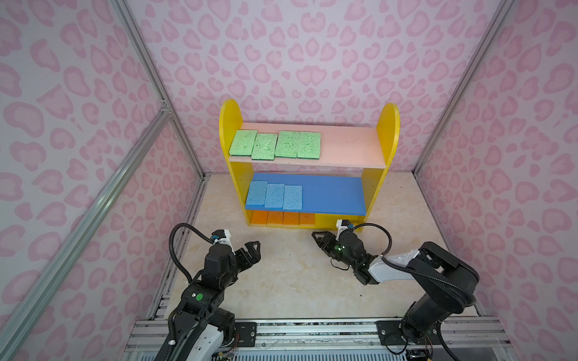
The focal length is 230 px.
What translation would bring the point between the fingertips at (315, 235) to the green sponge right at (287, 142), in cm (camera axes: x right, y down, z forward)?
-10.3, -33.1, -16.7
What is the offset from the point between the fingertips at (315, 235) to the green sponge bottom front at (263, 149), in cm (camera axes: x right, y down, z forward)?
-17.7, -30.6, -18.5
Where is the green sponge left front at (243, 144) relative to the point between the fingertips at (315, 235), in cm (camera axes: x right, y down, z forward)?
-24.4, -32.3, -17.5
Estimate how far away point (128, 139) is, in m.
0.757
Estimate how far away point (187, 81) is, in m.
0.891
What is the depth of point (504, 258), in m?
0.757
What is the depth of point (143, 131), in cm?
82.0
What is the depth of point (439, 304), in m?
0.484
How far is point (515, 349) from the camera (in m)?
0.720
